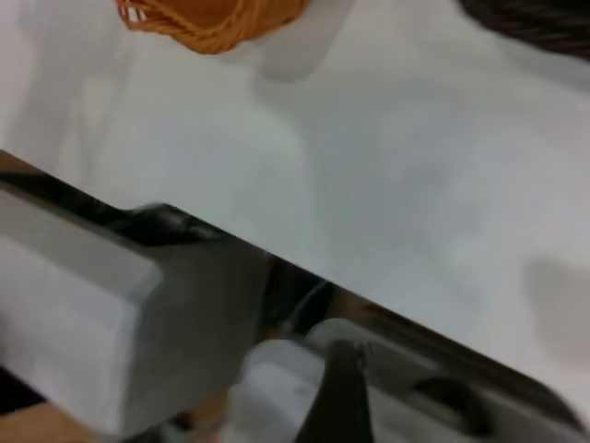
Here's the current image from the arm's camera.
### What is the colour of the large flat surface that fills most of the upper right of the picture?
The surface is white.

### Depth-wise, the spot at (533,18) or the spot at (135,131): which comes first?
spot at (533,18)

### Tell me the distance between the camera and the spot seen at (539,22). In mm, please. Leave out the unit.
325

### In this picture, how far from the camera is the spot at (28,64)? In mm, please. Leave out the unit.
585

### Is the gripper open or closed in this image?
It cannot be determined with certainty, as no gripper jaws are clearly visible.

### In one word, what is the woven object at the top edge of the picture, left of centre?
Basket.

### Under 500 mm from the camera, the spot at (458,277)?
yes

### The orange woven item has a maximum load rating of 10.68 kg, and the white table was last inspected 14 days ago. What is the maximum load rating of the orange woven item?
10.68 kg.

